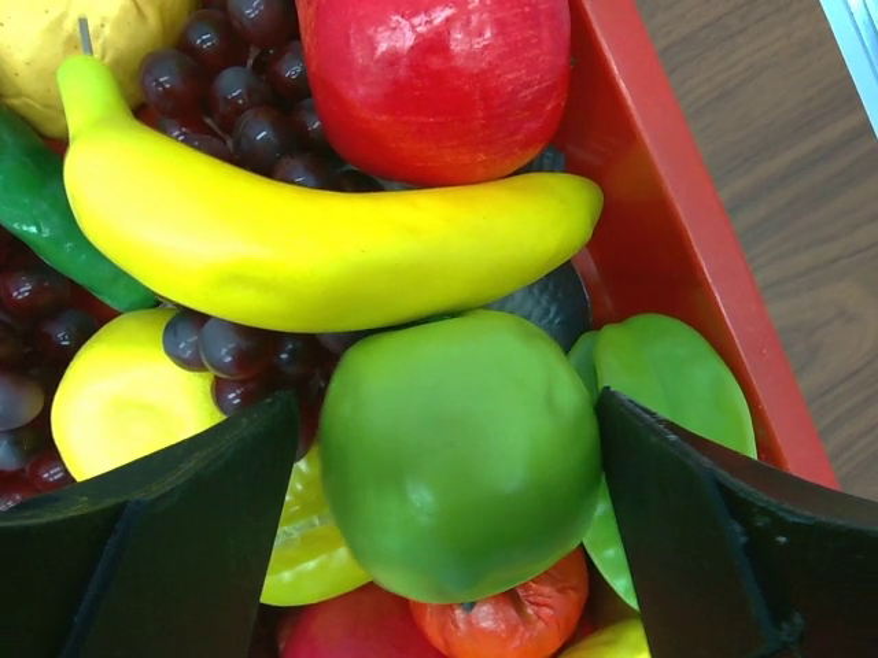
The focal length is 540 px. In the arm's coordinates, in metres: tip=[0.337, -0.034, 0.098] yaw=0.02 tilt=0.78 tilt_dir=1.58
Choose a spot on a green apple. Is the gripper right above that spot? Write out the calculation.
Green apple: pixel (460, 451)
Where the gripper would land: (444, 402)
Error right in the picture ≈ 0.003 m
Error up in the picture ≈ -0.003 m
Picture right, in the arm's axes = (cos(yaw), sin(yaw)) = (cos(0.02), sin(0.02)) = (1.000, 0.020)
Picture up, in the arm's axes = (-sin(yaw), cos(yaw)) = (-0.020, 1.000)
Move = error right × picture right + error up × picture up = 0.003 × (1.000, 0.020) + (-0.003) × (-0.020, 1.000) = (0.003, -0.003) m
Target = tip + move = (0.337, -0.034) + (0.003, -0.003) = (0.340, -0.037) m
Distance to move = √(0.003² + (-0.003)²) = 0.004 m
Lined up (within 0.02 m)? 0.004 < 0.02, so yes
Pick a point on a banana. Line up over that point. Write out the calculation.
Banana: pixel (317, 239)
Where the gripper would land: (444, 402)
Error right in the picture ≈ -0.028 m
Error up in the picture ≈ 0.043 m
Picture right, in the arm's axes = (cos(yaw), sin(yaw)) = (cos(0.02), sin(0.02)) = (1.000, 0.020)
Picture up, in the arm's axes = (-sin(yaw), cos(yaw)) = (-0.020, 1.000)
Move = error right × picture right + error up × picture up = -0.028 × (1.000, 0.020) + 0.043 × (-0.020, 1.000) = (-0.029, 0.042) m
Target = tip + move = (0.337, -0.034) + (-0.029, 0.042) = (0.308, 0.008) m
Distance to move = √((-0.029)² + 0.042²) = 0.051 m
Lined up to begin with (within 0.02 m)? 0.051 ≥ 0.02, so no
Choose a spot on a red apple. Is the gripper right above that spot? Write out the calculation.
Red apple: pixel (431, 77)
Where the gripper would land: (444, 402)
Error right in the picture ≈ -0.003 m
Error up in the picture ≈ 0.082 m
Picture right, in the arm's axes = (cos(yaw), sin(yaw)) = (cos(0.02), sin(0.02)) = (1.000, 0.020)
Picture up, in the arm's axes = (-sin(yaw), cos(yaw)) = (-0.020, 1.000)
Move = error right × picture right + error up × picture up = -0.003 × (1.000, 0.020) + 0.082 × (-0.020, 1.000) = (-0.005, 0.082) m
Target = tip + move = (0.337, -0.034) + (-0.005, 0.082) = (0.332, 0.048) m
Distance to move = √((-0.005)² + 0.082²) = 0.082 m
Lined up (within 0.02 m)? 0.082 ≥ 0.02, so no
